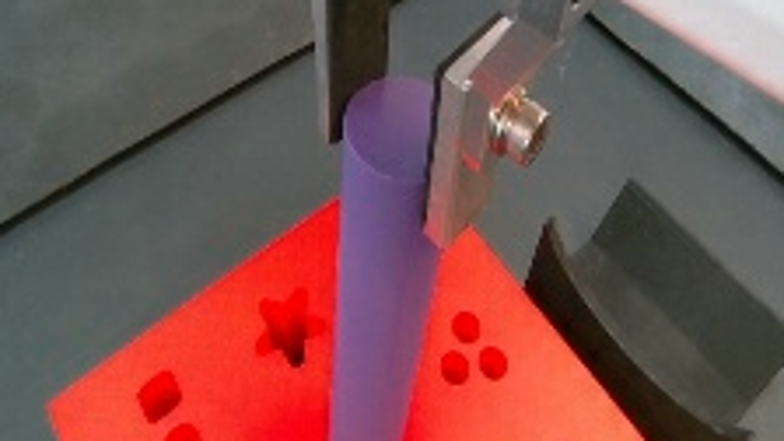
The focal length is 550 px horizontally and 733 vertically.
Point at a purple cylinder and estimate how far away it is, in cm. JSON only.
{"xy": [386, 257], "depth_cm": 15.1}
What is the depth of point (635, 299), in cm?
35.1
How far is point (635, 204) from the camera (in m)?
0.352
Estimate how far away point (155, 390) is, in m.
0.280
